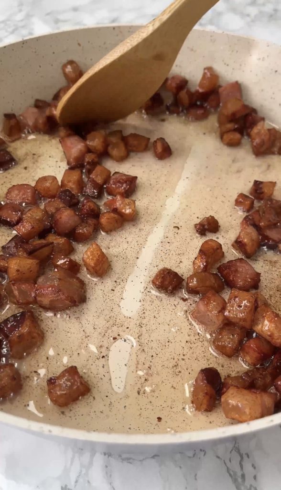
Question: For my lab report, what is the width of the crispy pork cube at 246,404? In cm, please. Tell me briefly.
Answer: The crispy pork cube at 246,404 measures 1.3cm across.

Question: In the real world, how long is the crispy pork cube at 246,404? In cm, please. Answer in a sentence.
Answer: In the real world, the longest dimension of the crispy pork cube at 246,404 is about 2.2cm.

